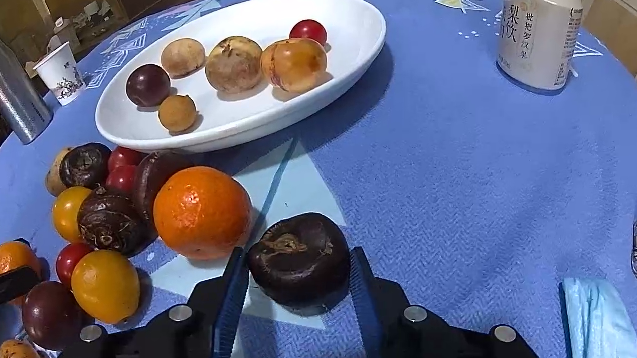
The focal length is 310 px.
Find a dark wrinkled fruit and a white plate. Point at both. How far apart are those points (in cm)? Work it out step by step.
Dark wrinkled fruit: at (298, 261), depth ≈ 11.0 cm
White plate: at (354, 24), depth ≈ 24.6 cm
Difference across the image ≈ 17.3 cm
Depth difference = 24.6 − 11.0 = 13.6 cm
Straight-line distance = √(difference across the image² + depth difference²) = √(17.3² + 13.6²) = 22.0 cm
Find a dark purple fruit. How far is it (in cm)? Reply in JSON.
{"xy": [148, 83], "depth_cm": 22.7}
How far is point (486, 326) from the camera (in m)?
0.096
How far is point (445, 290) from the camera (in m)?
0.112
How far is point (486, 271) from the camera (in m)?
0.111
